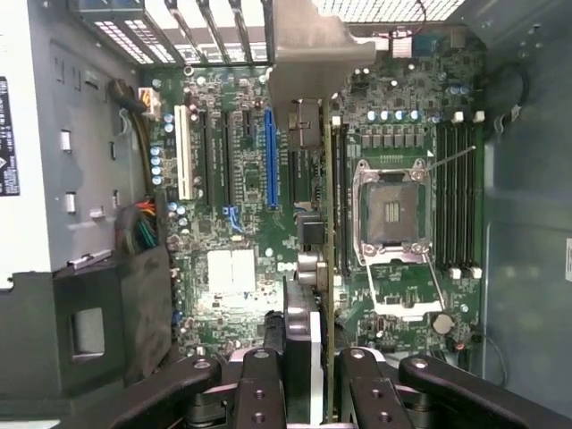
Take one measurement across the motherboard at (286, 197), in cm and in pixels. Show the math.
True span ≈ 30.5 cm
Endpoints: (168, 202), (482, 189)
Span in the image = √((482 − 168)² + (202 − 189)²) = 314 px
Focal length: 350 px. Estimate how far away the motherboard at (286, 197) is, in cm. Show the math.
Depth = focal length × true span / span in the image = 350 × 30.5 / 314 = 34.0 cm
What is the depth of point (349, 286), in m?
0.348
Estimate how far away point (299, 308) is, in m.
0.123
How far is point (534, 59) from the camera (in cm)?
26.9
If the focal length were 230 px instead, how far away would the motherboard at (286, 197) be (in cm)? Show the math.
Depth = focal length × true span / span in the image = 230 × 30.5 / 314 = 22.3 cm
